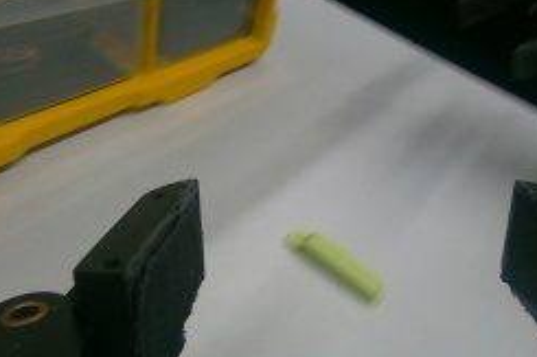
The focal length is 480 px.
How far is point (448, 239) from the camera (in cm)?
35.2
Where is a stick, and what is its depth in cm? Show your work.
Pixel: (338, 268)
Endpoints: (294, 232), (380, 293)
Apparent size = √((380 − 294)² + (293 − 232)²) = 105 px
Real size ≈ 6.7 cm
Distance from the camera = focal length × real size / apparent size = 480 × 6.7 / 105 = 30.6 cm
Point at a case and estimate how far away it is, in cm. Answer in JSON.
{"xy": [14, 51], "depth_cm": 25.3}
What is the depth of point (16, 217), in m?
0.261
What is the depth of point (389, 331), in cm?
28.1
